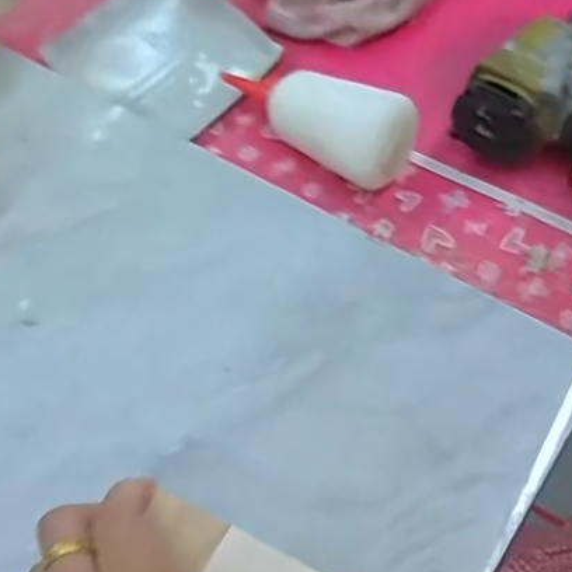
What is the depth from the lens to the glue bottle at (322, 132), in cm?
56.1
